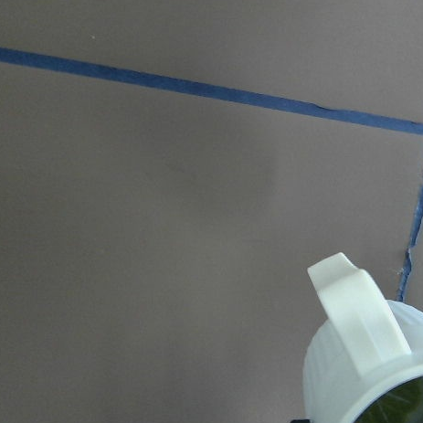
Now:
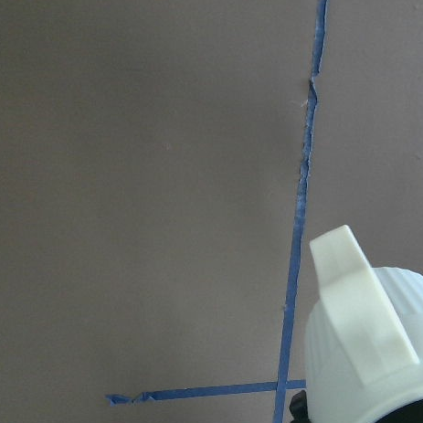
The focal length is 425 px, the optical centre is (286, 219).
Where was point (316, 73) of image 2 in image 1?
[413, 245]
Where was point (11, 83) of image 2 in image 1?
[153, 250]
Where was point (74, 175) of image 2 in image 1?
[193, 328]
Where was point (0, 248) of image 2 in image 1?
[119, 388]
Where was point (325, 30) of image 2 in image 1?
out of view
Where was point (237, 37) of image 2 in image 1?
[348, 215]
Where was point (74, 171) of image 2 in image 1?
[193, 324]
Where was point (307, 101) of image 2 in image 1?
[402, 270]
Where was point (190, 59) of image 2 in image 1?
[305, 233]
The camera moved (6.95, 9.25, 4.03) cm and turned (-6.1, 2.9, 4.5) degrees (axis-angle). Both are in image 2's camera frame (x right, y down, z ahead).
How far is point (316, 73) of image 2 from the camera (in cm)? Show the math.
Match in image 1: (413, 245)
Lens distortion: small
Without the rotation = (413, 245) rotated by (6.1, -2.9, -4.5) degrees = (390, 191)
Disparity in y = 191 − 73 = 118 px
Pixels from centre = 191 − 219 = -28 px
Depth = (focal length × move down − pixels from centre × move ahead) ÷ disparity = (425 × 9.25 − (-28) × 4.03) ÷ 118 = (3931.25 − (-112.84)) ÷ 118 = 4044.09 ÷ 118 = 34.3 cm
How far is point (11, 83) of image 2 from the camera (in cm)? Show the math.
Match in image 1: (153, 250)
Lens distortion: small
Without the rotation = (153, 250) rotated by (6.1, -2.9, -4.5) degrees = (131, 216)
Disparity in y = 216 − 83 = 133 px
Pixels from centre = 216 − 219 = -3 px
Depth = (focal length × move down − pixels from centre × move ahead) ÷ disparity = (425 × 9.25 − (-3) × 4.03) ÷ 133 = (3931.25 − (-12.09)) ÷ 133 = 3943.34 ÷ 133 = 29.6 cm
